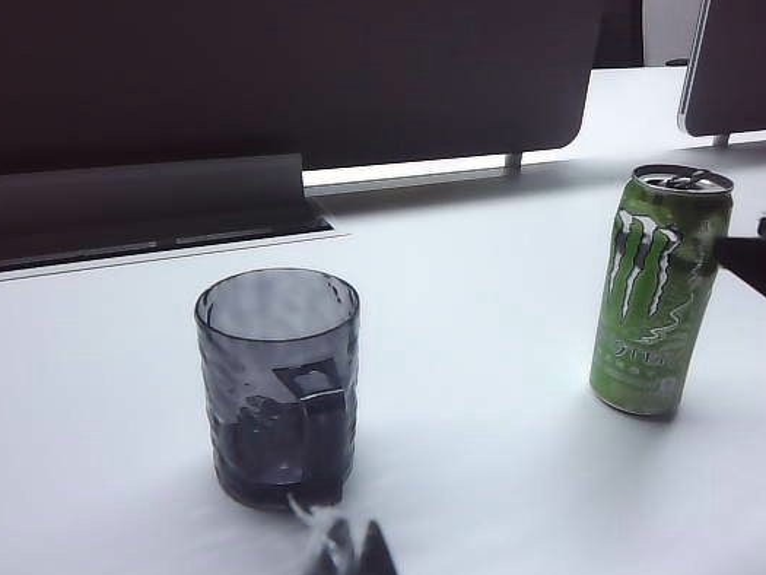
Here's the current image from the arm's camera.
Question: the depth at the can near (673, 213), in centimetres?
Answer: Somewhere near 34.1 centimetres.

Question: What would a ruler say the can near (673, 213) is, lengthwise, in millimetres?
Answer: Roughly 147 millimetres at its longest.

